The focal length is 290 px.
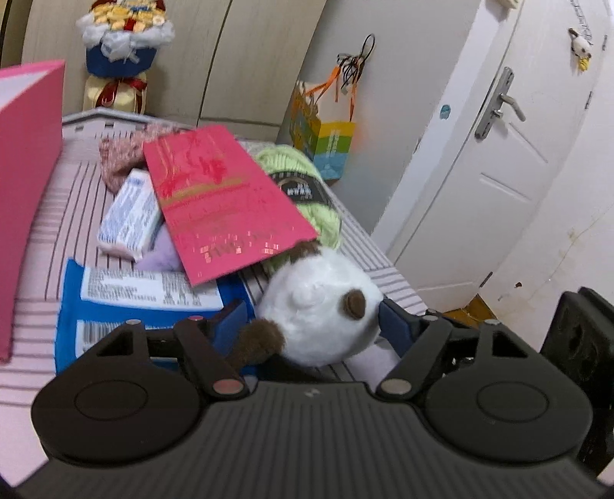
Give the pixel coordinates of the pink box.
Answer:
(27, 184)

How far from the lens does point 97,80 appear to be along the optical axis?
49.6cm

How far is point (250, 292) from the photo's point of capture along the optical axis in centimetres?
20.8

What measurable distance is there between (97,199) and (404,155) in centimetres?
60.1

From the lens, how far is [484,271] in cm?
120.0

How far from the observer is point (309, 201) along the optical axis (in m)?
0.216

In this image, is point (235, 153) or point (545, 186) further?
point (545, 186)

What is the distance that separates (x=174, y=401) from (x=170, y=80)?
996mm

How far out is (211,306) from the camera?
16.7 centimetres

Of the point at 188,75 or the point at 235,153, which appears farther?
the point at 188,75

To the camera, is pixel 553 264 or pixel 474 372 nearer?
pixel 474 372

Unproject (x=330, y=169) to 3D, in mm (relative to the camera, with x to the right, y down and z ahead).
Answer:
(57, -189, 788)

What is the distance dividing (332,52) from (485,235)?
885mm

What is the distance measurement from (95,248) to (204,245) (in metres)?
0.103

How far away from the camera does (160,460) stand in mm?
34

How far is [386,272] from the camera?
0.296 meters

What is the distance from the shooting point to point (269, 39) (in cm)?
83.1

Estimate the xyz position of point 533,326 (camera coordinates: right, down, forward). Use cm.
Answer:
(112.8, 45.6, 106.6)
